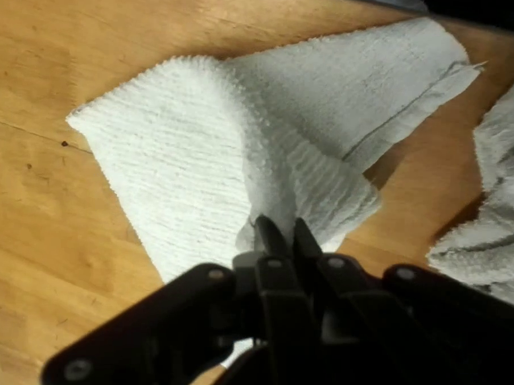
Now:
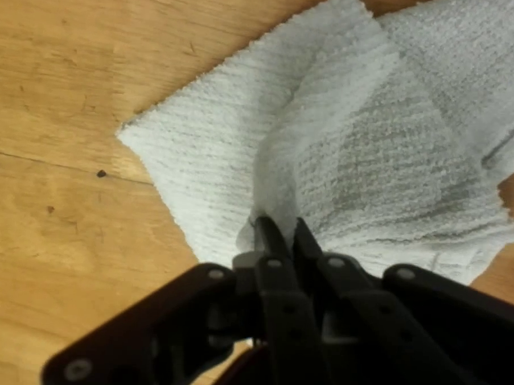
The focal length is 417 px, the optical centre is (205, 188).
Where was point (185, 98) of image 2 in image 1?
[118, 95]
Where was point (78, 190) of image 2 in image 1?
[48, 154]
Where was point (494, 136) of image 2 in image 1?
[340, 149]
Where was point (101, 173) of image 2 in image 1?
[64, 143]
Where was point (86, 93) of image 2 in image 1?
[51, 82]
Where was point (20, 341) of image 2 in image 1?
[10, 264]
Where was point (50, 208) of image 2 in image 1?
[29, 165]
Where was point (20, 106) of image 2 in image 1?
[5, 86]
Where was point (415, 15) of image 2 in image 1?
[273, 56]
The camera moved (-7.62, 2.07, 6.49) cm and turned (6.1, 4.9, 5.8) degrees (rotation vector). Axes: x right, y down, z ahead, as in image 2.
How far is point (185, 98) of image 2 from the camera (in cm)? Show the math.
In image 1: (118, 95)
Lens distortion: small
Without the rotation = (118, 95) rotated by (-6.1, -4.9, -5.8) degrees = (75, 150)
Disparity in x = 75 - 185 = -110 px
Pixels from centre = 75 - 205 = -130 px
Depth = (focal length · move right - pixels from centre · move ahead) / disparity = (417 · (-7.62) - (-130) · 6.49) / (-110) = (-3177.54 - (-843.7)) / (-110) = -2333.84 / (-110) = 21.2 cm
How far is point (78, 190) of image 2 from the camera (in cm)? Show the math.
In image 1: (48, 154)
Lens distortion: small
Without the rotation = (48, 154) rotated by (-6.1, -4.9, -5.8) degrees = (6, 216)
Disparity in x = 6 - 78 = -72 px
Pixels from centre = 6 - 205 = -199 px
Depth = (focal length · move right - pixels from centre · move ahead) / disparity = (417 · (-7.62) - (-199) · 6.49) / (-72) = (-3177.54 - (-1291.51)) / (-72) = -1886.03 / (-72) = 26.2 cm
